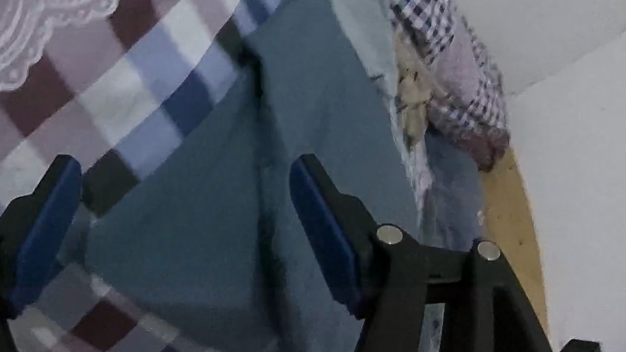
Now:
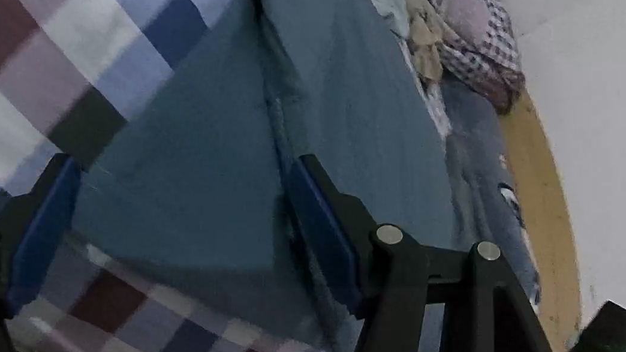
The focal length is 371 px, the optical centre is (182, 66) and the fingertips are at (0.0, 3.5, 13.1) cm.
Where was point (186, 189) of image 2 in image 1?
[181, 238]
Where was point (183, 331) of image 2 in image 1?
out of view
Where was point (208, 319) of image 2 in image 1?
[186, 346]
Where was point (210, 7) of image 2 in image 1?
[217, 87]
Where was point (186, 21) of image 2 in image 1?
[196, 99]
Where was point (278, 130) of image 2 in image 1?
[264, 193]
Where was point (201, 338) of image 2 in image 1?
out of view
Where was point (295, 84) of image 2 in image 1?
[281, 156]
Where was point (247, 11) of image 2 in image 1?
[249, 90]
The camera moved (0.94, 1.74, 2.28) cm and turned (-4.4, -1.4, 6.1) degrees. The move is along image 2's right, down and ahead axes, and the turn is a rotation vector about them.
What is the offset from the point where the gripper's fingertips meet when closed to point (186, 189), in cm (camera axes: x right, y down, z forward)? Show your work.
In image 1: (181, 238)
Lens distortion: too large to triangulate
Depth by eye ≈ 13.4 cm
Right of the camera ≈ 0.2 cm
Down from the camera ≈ 4.6 cm
Offset = (right, down, depth) - fingertips = (0.2, 4.6, 13.4) - (0.0, 3.5, 13.1) = (0.2, 1.1, 0.3) cm
Between the fingers? maybe
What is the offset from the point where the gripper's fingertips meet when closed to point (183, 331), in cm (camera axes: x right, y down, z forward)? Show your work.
In image 1: out of view, so can't triangulate
Depth by eye ≈ 13.8 cm
Right of the camera ≈ 0.1 cm
Down from the camera ≈ 12.2 cm
Offset = (right, down, depth) - fingertips = (0.1, 12.2, 13.8) - (0.0, 3.5, 13.1) = (0.1, 8.7, 0.7) cm
Between the fingers? no
